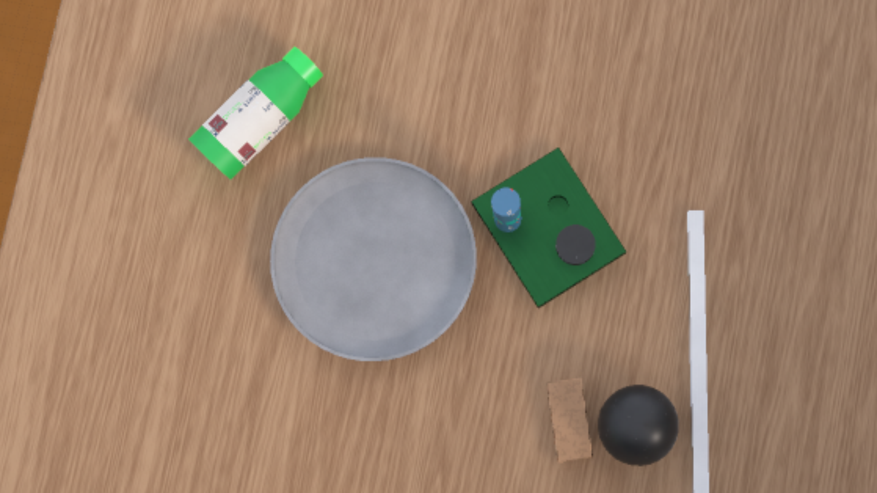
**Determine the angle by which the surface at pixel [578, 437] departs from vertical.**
Approximately 90 deg.

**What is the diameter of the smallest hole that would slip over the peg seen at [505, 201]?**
Approximately 2.0 centimeters.

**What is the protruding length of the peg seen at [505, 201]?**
Approximately 6.2 centimeters.

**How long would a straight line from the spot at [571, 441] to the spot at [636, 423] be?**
Approximately 6.4 centimeters.

